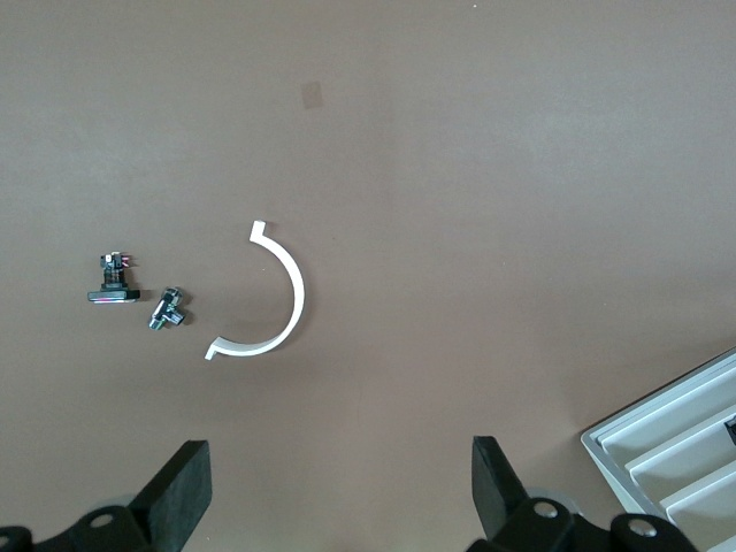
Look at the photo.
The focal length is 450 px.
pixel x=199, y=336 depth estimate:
0.598 metres.
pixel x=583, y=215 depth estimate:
0.550 metres.
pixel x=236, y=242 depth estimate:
0.574 metres.
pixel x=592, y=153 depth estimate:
0.537 metres.
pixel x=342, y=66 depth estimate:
0.532 metres.
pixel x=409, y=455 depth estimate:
0.616 metres.
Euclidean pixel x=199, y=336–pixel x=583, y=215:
0.521 metres.
